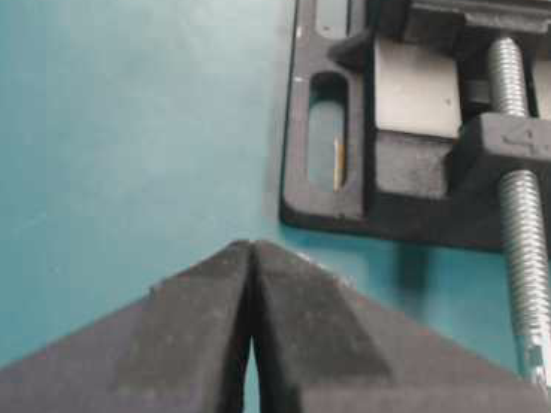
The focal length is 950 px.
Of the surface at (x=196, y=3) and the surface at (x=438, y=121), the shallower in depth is the surface at (x=438, y=121).
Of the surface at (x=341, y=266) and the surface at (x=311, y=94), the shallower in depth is the surface at (x=341, y=266).
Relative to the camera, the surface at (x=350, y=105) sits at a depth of 41.4 centimeters.
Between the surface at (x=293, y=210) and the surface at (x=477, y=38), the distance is 10.9 centimeters.
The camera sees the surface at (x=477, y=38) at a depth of 39.9 centimeters.
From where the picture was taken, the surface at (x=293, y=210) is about 36.6 centimeters away.
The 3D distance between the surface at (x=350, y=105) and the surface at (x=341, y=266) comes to 8.4 centimeters.
